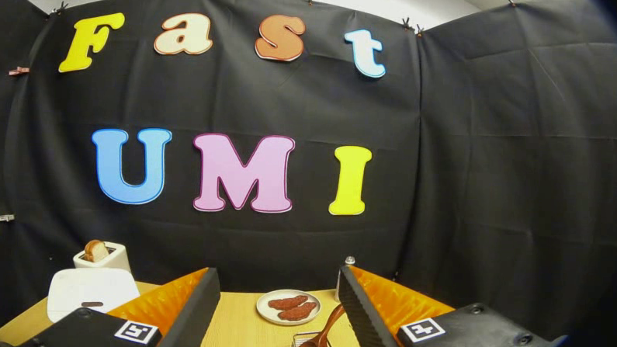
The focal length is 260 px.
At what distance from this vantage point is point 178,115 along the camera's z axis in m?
0.775

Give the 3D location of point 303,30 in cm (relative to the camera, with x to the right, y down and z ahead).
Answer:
(-0.2, -70.2, 91.7)

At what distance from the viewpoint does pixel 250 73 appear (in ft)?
2.765

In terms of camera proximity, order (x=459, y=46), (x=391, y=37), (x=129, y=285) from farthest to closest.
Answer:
(x=391, y=37), (x=459, y=46), (x=129, y=285)

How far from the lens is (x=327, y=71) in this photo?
3.133 ft

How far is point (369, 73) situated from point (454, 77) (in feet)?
1.408

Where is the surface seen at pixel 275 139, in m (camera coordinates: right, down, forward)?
(-0.117, -0.140, 0.883)

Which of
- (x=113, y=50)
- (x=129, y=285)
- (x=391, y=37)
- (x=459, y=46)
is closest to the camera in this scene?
(x=129, y=285)

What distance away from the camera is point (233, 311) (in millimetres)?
630

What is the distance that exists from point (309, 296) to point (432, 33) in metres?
1.525

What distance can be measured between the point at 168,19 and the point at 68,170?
809 millimetres

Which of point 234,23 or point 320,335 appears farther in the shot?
point 234,23

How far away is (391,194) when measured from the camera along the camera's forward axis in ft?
3.416

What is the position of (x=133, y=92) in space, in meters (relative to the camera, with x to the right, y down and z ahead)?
(-0.640, -0.336, 0.701)

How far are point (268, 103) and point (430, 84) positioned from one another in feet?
2.692

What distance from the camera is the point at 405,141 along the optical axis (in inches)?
42.08

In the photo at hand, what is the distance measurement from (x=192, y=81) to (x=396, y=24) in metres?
1.144

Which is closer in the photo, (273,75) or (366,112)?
(273,75)

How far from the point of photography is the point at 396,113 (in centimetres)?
105.8

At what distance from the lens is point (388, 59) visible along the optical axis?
1.059 meters

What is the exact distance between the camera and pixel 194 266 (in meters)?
0.819

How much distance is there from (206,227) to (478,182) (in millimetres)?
1059

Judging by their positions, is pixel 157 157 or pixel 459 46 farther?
pixel 459 46
